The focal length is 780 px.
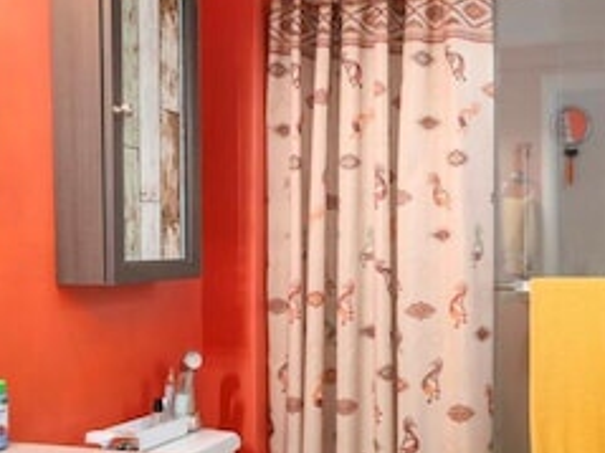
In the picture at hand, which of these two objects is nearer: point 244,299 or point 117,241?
point 117,241

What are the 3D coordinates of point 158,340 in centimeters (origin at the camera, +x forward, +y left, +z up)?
(232, 40, -33)

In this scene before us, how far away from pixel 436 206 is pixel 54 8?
1.12m

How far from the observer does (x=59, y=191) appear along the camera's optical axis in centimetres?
198

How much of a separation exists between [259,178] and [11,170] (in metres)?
0.84

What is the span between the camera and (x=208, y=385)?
2504 millimetres

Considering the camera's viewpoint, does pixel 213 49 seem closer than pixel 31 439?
No

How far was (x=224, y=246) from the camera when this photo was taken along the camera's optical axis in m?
2.52

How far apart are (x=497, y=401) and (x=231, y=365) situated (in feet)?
2.80

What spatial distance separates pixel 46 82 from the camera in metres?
1.98

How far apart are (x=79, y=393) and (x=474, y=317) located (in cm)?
110

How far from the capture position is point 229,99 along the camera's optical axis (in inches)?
99.3

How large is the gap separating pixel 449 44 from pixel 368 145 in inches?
15.3

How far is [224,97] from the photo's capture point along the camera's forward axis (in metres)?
2.53

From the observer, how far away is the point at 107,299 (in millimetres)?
2126

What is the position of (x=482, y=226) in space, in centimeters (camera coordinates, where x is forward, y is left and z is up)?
(232, -55, 0)

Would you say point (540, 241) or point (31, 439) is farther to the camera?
point (540, 241)

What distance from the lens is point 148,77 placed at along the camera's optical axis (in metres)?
2.08

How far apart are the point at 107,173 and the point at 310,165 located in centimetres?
75

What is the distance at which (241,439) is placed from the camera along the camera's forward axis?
97.1 inches

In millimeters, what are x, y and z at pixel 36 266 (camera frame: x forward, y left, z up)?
(1930, 603, -100)
